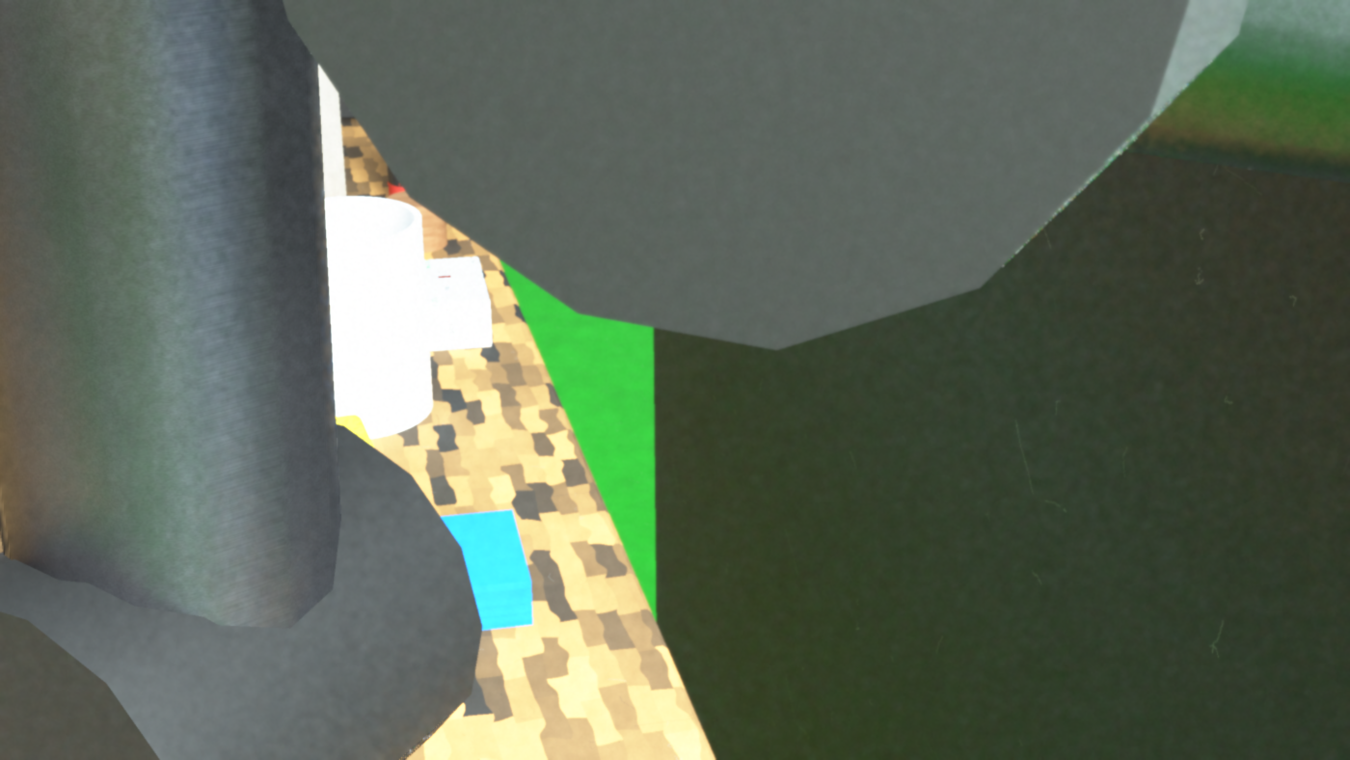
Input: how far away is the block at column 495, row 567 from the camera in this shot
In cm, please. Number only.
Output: 76.3
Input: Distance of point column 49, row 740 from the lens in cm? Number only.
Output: 43.0
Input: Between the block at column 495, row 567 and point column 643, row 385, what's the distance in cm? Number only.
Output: 242.0
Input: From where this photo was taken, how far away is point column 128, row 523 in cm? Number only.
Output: 42.4
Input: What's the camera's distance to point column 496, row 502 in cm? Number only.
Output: 86.2
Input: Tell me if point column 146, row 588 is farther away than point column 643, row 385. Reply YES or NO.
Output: NO
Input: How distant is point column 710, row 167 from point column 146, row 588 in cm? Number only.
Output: 28.1
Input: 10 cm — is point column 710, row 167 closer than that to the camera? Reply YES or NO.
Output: NO
